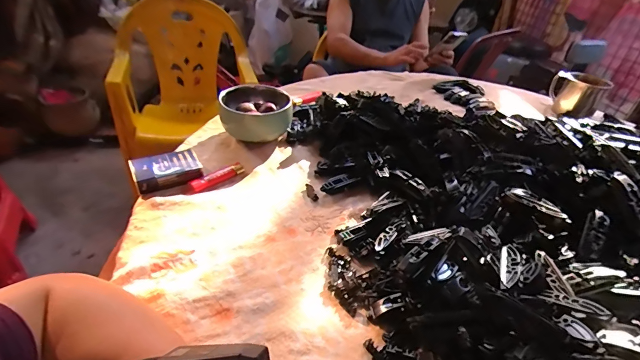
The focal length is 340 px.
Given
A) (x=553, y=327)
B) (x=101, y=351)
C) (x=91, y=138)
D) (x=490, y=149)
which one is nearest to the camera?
(x=101, y=351)

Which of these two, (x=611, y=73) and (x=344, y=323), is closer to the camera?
(x=344, y=323)

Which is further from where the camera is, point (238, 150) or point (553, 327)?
point (238, 150)

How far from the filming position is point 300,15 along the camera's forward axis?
179.8 centimetres

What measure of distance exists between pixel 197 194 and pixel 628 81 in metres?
2.60

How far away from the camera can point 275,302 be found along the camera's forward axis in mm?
358

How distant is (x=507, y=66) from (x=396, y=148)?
6.632 ft

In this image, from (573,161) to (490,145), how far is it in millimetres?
110

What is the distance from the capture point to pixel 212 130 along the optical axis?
62.3cm

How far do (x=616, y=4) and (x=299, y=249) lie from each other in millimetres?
2688

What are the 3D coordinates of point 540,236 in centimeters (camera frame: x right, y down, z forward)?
(26.9, 6.9, 42.1)

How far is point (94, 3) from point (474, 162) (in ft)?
6.53

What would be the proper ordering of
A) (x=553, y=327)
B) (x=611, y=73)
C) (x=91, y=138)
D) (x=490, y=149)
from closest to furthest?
(x=553, y=327) → (x=490, y=149) → (x=91, y=138) → (x=611, y=73)

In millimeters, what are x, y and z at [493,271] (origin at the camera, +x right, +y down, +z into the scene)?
(179, 95, 358)

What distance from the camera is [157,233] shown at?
417 mm

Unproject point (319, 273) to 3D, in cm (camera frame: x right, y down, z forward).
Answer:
(0.0, 10.7, 39.4)

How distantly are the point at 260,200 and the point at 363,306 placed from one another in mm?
202

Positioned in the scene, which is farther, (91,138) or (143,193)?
(91,138)

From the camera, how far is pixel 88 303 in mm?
272

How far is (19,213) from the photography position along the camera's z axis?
51.70 inches

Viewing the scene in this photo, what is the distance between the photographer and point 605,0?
83.83 inches

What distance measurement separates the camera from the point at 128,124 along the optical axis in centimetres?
135.6

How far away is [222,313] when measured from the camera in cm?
34.1
